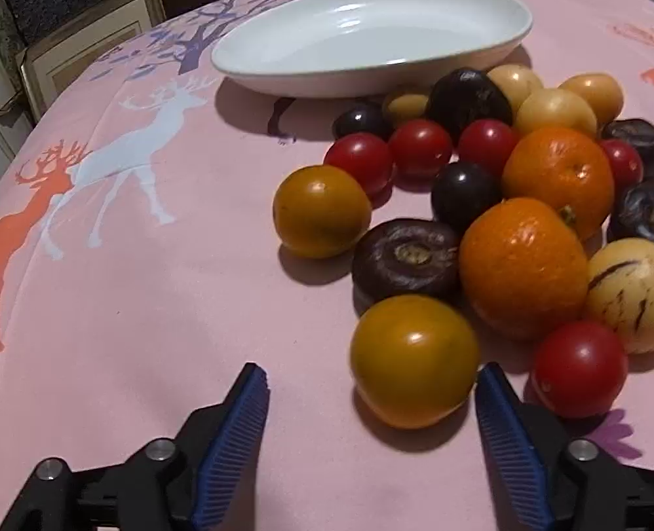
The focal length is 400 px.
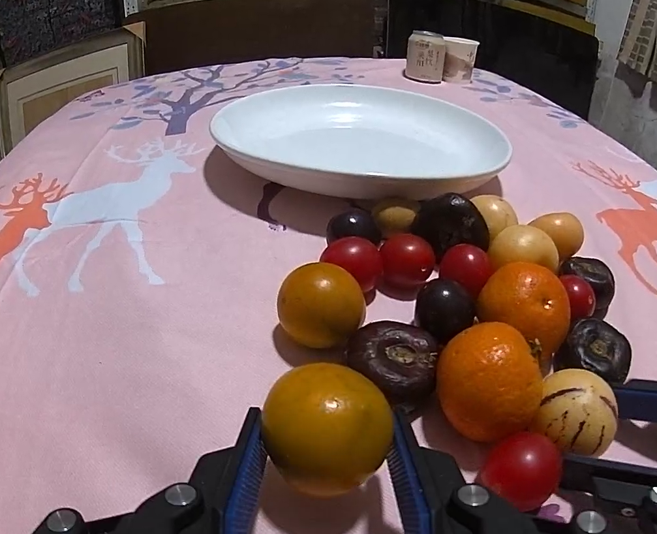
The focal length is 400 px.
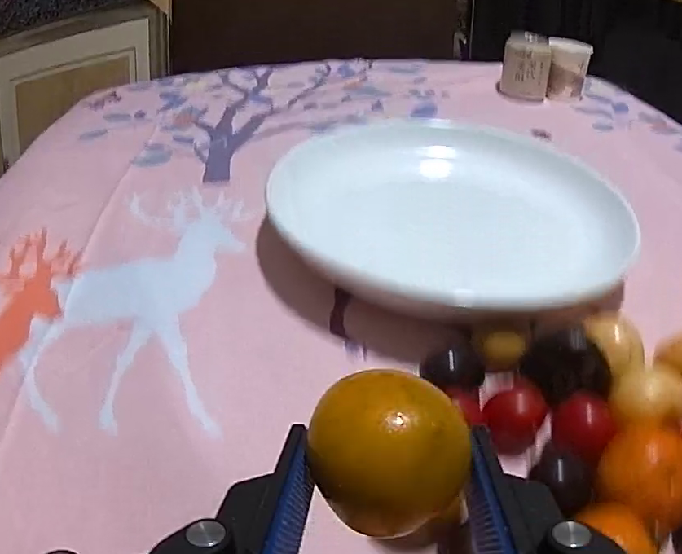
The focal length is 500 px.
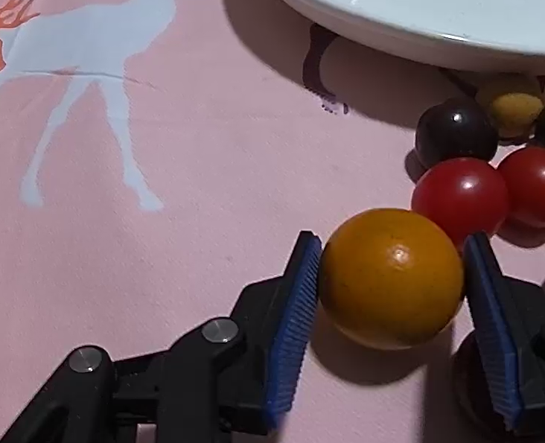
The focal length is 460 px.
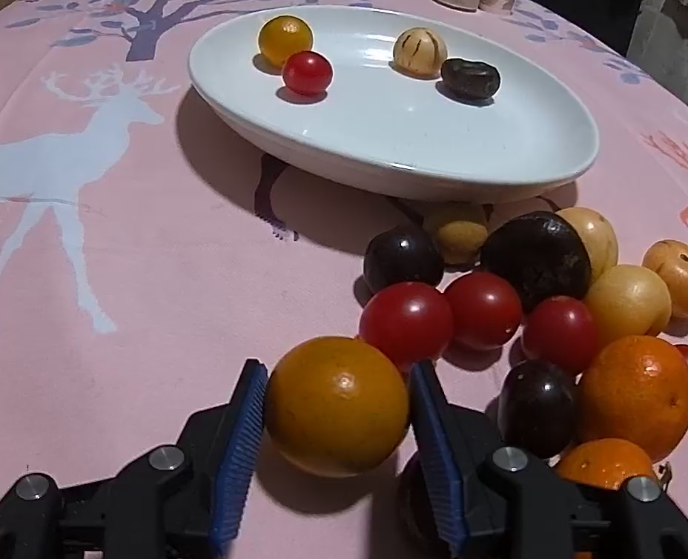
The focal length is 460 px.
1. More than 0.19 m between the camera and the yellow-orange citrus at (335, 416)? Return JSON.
{"value": false}
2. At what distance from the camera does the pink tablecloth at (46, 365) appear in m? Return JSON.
{"value_m": 0.13}
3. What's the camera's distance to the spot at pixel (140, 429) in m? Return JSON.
{"value_m": 0.13}
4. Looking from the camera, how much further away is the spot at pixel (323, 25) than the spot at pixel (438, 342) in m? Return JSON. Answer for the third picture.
{"value_m": 1.05}
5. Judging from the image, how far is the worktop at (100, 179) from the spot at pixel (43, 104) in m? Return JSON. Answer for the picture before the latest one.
{"value_m": 0.06}
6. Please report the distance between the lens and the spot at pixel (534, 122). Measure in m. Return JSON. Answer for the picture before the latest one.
{"value_m": 0.16}
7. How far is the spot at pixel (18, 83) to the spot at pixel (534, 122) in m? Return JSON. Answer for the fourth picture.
{"value_m": 0.24}
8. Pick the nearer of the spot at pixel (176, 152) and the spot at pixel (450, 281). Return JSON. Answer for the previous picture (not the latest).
{"value": "spot at pixel (450, 281)"}
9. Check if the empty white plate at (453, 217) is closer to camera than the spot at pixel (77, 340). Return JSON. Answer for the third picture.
{"value": false}
